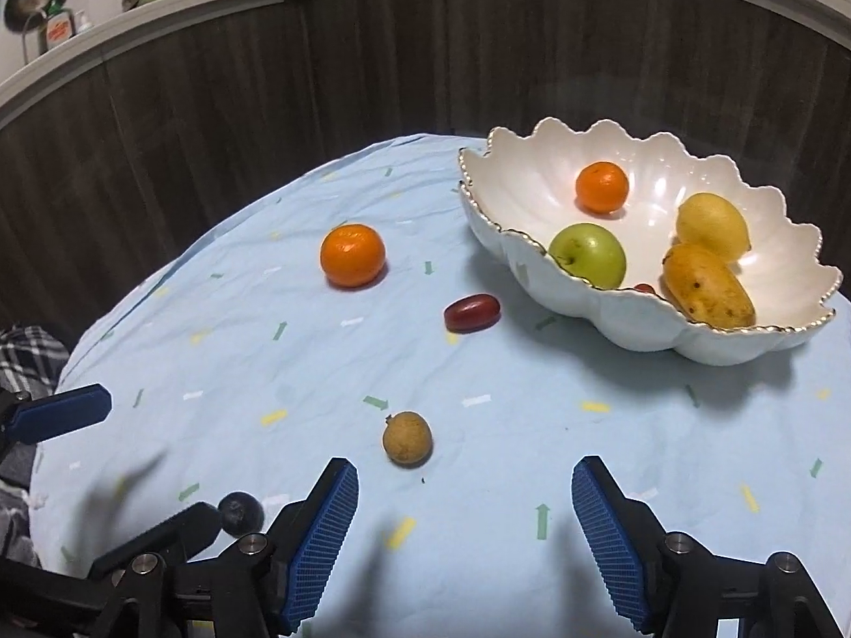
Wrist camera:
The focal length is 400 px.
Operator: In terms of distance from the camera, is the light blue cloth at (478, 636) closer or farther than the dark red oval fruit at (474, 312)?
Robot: closer
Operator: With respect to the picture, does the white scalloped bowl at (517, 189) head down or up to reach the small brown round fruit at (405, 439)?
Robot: down
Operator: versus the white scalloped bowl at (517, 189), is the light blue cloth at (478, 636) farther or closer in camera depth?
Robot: closer
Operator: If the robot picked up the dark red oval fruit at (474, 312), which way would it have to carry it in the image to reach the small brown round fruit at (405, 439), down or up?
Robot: down
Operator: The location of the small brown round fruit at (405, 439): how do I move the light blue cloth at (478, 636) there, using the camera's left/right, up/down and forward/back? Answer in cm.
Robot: 3.1 left, 7.2 up, 4.4 forward
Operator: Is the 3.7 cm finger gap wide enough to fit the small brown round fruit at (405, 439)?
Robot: Yes
